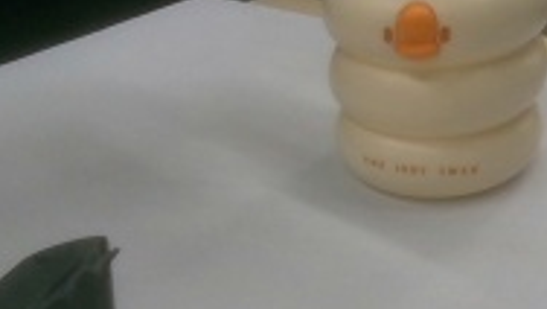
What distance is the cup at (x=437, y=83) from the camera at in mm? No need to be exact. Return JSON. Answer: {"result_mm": 267}
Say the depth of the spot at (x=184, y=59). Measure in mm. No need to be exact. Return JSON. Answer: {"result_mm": 511}
